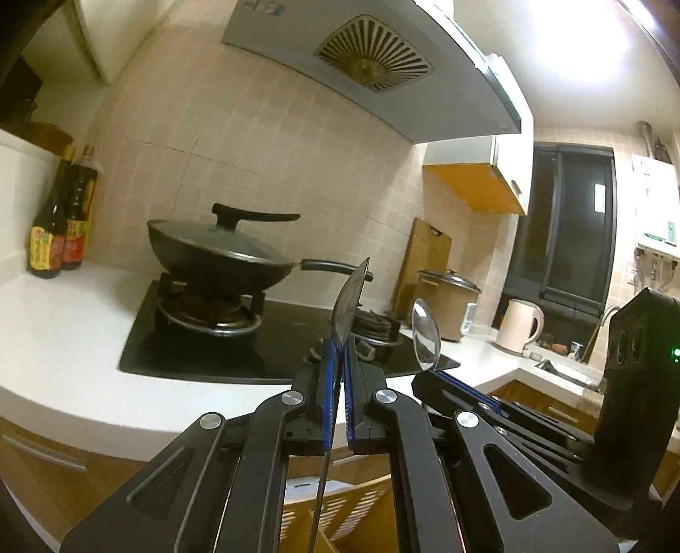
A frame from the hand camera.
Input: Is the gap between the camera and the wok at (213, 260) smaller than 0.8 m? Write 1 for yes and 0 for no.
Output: 1
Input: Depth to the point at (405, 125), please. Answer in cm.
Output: 88.0 cm from the camera.
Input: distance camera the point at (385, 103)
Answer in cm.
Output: Close to 77.2 cm.
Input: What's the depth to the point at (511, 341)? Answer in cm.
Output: Depth: 95.9 cm.
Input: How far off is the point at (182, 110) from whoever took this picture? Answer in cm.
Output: Close to 52.4 cm.
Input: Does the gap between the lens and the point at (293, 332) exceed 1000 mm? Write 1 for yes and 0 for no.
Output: 0
